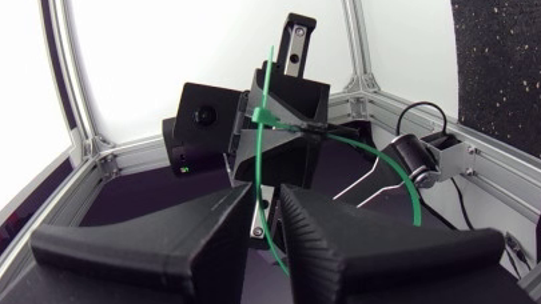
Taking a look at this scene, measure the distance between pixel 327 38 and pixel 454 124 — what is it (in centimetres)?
42.3

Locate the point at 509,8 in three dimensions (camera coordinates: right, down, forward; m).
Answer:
(0.312, -0.171, 0.268)

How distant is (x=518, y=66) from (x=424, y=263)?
41.1 centimetres

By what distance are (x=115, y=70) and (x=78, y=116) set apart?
159 millimetres

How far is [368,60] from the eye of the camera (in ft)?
2.46

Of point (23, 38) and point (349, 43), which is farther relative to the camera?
point (349, 43)

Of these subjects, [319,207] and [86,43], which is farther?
[86,43]

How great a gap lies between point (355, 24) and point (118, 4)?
61.8 centimetres

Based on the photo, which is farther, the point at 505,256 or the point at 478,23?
the point at 505,256

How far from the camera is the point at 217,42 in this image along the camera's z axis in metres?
0.71

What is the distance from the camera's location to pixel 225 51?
0.72 metres

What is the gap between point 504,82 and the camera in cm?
32.5

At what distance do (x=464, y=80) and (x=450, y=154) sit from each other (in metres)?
0.12

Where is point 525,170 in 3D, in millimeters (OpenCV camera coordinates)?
(340, 39, 301)

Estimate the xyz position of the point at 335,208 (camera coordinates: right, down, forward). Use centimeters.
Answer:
(1.7, 1.5, 7.8)

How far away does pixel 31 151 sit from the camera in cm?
49.6

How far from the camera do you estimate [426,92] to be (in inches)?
21.42

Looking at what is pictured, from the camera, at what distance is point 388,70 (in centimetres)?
67.1

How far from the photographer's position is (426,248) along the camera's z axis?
42 mm

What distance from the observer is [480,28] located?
336 millimetres

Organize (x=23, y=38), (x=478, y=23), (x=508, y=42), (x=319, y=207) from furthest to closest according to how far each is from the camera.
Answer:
(x=23, y=38) > (x=478, y=23) > (x=508, y=42) > (x=319, y=207)

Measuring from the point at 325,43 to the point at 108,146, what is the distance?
0.64 m

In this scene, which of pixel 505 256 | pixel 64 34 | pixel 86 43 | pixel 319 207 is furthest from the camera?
pixel 86 43
